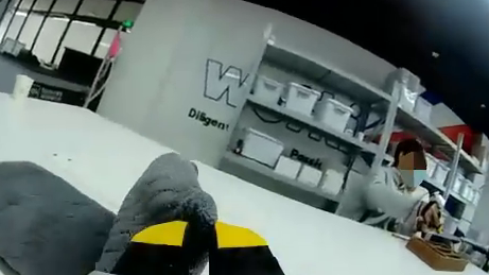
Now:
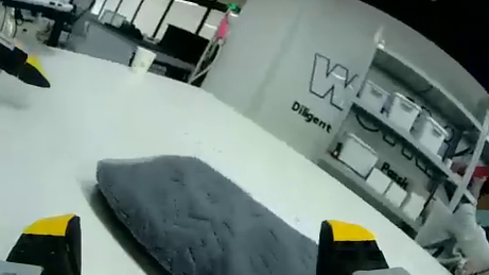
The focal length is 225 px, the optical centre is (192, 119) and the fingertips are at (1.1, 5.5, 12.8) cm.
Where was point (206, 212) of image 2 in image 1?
[28, 203]
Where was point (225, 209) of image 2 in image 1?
[45, 200]
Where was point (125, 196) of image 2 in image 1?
out of view
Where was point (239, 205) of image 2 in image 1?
[61, 197]
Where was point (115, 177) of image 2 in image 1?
out of view
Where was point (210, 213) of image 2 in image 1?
[31, 204]
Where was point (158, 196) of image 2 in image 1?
out of view
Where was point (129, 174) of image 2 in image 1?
out of view
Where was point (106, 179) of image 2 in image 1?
out of view
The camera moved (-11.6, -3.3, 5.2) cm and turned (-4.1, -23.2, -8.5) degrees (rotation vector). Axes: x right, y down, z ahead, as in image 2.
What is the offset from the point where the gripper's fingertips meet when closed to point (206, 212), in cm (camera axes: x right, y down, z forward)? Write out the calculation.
Same point in image 1: (28, 203)
Lens distortion: too large to triangulate
Depth by eye ≈ 19.2 cm
Right of the camera ≈ 1.3 cm
Down from the camera ≈ 8.5 cm
Offset = (right, down, depth) - fingertips = (1.3, 8.5, 19.2) - (1.1, 5.5, 12.8) = (0.2, 3.0, 6.4) cm
If I closed now, would that point be between the fingertips? no
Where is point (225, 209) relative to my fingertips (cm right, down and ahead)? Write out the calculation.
Same point in image 1: (45, 200)
Lens distortion: too large to triangulate
Depth by eye ≈ 20.8 cm
Right of the camera ≈ 3.2 cm
Down from the camera ≈ 8.9 cm
Offset = (right, down, depth) - fingertips = (3.2, 8.9, 20.8) - (1.1, 5.5, 12.8) = (2.1, 3.4, 8.0) cm
If I closed now, would that point be between the fingertips? no
